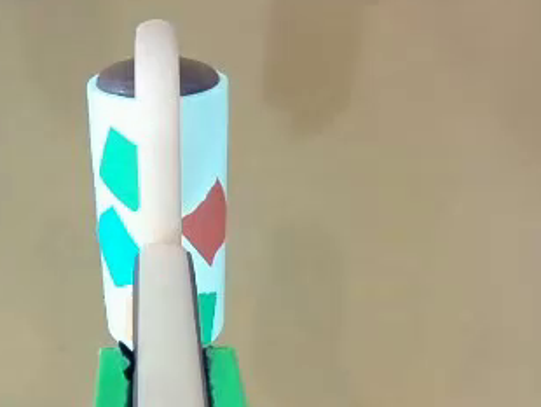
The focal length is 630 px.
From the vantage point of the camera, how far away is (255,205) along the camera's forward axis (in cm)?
39.8

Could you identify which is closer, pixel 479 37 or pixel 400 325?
pixel 479 37

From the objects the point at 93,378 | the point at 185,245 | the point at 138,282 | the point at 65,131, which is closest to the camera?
the point at 138,282

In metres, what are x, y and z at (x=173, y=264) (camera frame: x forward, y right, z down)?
(0.164, -0.025, 0.016)

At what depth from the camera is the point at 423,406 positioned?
0.43m

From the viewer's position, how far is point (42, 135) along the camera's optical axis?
39.8 cm

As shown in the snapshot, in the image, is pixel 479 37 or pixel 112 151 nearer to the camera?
pixel 112 151

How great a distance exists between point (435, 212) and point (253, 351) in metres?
0.16

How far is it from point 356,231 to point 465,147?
86 mm

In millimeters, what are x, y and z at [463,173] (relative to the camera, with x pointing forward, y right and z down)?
(377, 119, -19)

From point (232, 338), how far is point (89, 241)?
4.69 inches

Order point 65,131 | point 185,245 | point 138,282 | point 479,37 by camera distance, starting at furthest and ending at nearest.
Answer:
point 65,131, point 479,37, point 185,245, point 138,282

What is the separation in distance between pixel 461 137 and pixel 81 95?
0.24 metres

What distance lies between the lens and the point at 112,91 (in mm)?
180

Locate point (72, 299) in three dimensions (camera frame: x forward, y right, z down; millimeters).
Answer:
(436, -142, 69)

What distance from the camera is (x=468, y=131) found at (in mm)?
369

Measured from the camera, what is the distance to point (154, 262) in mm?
165

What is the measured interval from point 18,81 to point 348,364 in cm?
29.5

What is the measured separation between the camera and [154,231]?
0.568ft

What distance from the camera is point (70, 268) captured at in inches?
16.84

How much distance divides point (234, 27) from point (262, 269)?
156 mm

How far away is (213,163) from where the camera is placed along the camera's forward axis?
0.611 feet

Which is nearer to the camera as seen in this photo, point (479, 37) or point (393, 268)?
point (479, 37)
